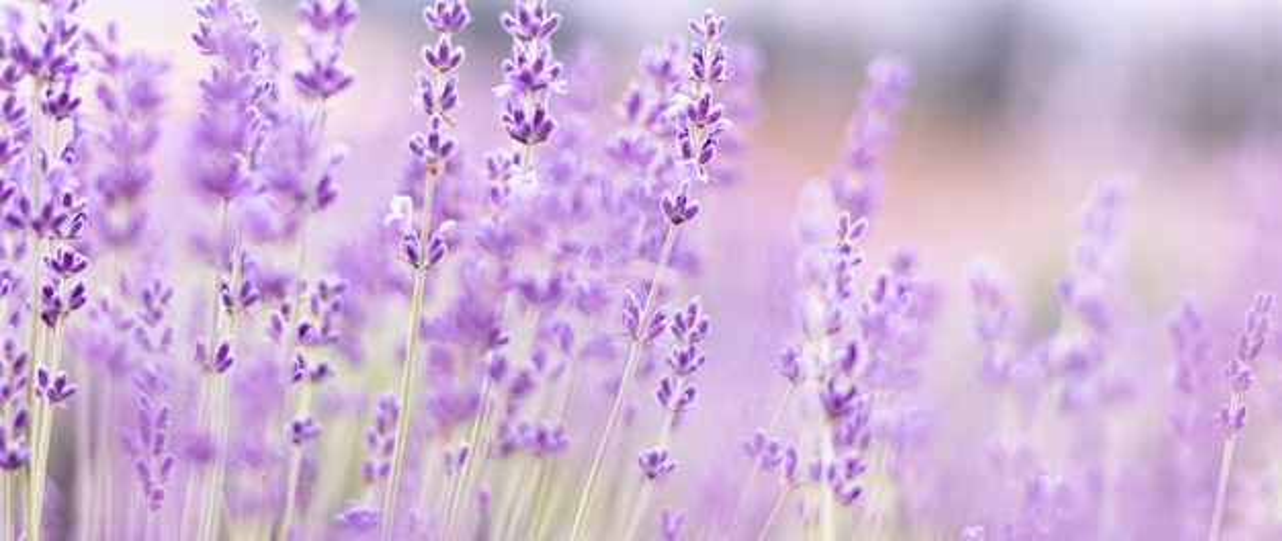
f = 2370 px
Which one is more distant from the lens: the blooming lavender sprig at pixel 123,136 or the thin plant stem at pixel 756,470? the thin plant stem
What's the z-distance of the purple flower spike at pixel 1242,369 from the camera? 620 mm
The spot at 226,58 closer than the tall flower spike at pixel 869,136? yes
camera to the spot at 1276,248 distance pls 1004 mm
